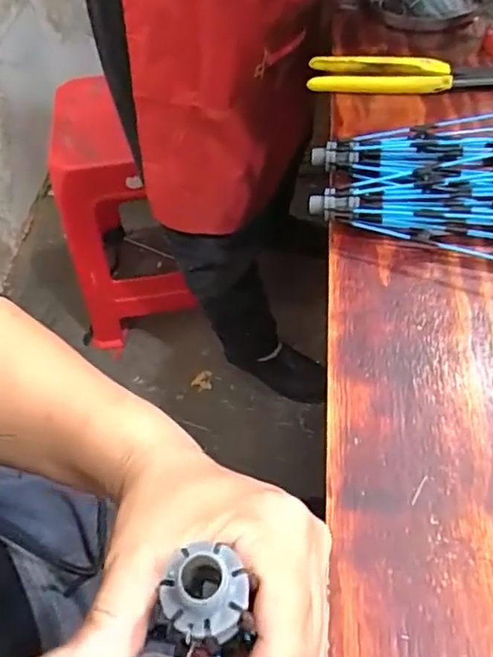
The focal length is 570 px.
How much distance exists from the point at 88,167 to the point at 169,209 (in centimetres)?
24.1

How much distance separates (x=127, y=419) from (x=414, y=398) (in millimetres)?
188

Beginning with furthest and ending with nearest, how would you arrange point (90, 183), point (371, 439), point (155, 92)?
point (90, 183)
point (155, 92)
point (371, 439)

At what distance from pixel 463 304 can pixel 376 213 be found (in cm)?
9.2

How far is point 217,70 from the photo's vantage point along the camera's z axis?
64.9cm

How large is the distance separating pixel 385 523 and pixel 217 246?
2.082 feet

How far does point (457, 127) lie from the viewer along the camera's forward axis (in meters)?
0.44

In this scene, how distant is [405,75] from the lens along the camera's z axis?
0.55 meters

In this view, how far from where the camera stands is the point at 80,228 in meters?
1.06

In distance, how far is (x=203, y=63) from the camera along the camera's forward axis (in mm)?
645

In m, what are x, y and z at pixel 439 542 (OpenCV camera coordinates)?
(0.103, 0.115, 0.308)

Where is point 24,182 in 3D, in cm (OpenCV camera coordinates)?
(-60.8, -40.2, 155.2)

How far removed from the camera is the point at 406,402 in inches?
14.01

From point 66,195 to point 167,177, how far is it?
0.32 metres

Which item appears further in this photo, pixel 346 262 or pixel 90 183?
pixel 90 183

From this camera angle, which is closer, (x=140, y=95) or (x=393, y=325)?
(x=393, y=325)

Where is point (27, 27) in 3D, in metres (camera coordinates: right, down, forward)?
(-0.599, -0.824, 1.535)

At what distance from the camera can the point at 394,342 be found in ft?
1.25

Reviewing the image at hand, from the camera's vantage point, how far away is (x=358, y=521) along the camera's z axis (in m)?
0.32

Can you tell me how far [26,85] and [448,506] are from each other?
61.77 inches

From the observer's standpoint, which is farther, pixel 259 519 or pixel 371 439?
pixel 371 439

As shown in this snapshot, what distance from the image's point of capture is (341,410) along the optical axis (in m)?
0.35

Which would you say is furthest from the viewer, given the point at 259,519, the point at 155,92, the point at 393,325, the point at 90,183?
the point at 90,183
